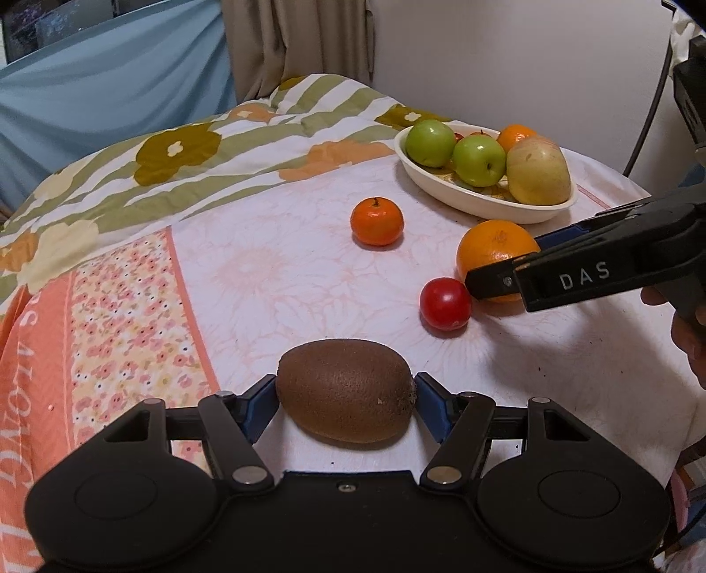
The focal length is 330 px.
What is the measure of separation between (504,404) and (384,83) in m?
1.493

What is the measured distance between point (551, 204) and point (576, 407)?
0.181 meters

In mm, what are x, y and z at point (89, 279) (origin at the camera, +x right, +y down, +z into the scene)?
(-226, -24, 224)

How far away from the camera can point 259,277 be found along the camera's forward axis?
223 mm

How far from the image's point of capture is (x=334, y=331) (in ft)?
0.637

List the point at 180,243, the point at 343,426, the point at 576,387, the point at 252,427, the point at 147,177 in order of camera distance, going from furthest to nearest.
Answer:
1. the point at 147,177
2. the point at 180,243
3. the point at 576,387
4. the point at 343,426
5. the point at 252,427

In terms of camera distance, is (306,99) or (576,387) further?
(306,99)

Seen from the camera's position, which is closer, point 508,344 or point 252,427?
point 252,427

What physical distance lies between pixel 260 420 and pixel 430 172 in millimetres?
292

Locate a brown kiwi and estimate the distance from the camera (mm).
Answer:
(347, 390), 128 mm

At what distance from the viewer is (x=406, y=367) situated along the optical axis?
0.142 m

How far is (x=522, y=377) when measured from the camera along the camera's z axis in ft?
0.559

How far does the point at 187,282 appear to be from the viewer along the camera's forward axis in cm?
22.2

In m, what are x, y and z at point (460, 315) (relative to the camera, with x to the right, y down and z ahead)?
(0.064, 0.005, 0.178)

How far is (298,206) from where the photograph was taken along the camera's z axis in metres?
0.279

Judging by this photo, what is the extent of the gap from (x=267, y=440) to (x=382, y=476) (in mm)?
106

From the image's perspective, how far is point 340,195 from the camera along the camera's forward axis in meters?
0.288

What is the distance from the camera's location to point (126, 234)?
1.832 ft
